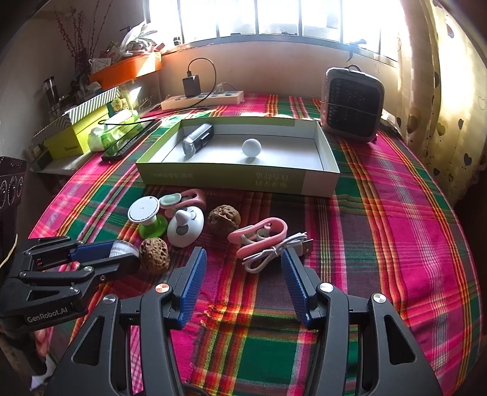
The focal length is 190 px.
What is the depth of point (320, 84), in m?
0.483
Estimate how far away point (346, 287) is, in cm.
12.6
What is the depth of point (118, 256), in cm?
12.2
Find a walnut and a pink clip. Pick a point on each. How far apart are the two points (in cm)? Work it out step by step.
Walnut: pixel (224, 219), depth ≈ 15.6 cm
Pink clip: pixel (273, 224), depth ≈ 15.9 cm
Offset across the image ≈ 4.2 cm
Depth offset = 15.9 − 15.6 = 0.3 cm
Total distance = √(offset across the image² + depth offset²) = √(4.2² + 0.3²) = 4.2 cm
